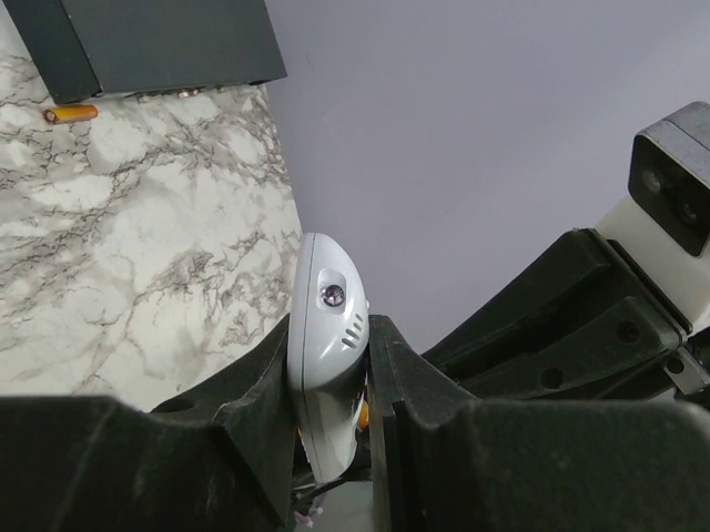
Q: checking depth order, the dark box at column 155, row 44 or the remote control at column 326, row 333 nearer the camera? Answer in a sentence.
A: Checking the dark box at column 155, row 44 against the remote control at column 326, row 333, the one with less depth is the remote control.
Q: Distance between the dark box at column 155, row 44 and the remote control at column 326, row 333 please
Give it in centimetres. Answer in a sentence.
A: Going straight from the dark box at column 155, row 44 to the remote control at column 326, row 333 covers 38.3cm.
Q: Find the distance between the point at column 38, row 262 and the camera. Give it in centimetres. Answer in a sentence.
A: The camera depth at the point at column 38, row 262 is 28.6cm.
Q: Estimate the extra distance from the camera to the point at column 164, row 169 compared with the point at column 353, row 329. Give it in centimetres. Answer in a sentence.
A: Subtracting the depth of the point at column 353, row 329 from that of the point at column 164, row 169 gives 31.8cm.
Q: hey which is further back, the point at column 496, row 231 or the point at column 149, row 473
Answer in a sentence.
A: Measured from the camera, the farther of the point at column 496, row 231 and the point at column 149, row 473 is the point at column 496, row 231.
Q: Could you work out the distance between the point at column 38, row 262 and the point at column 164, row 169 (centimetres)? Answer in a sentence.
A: The 3D distance between the point at column 38, row 262 and the point at column 164, row 169 comes to 17.5cm.
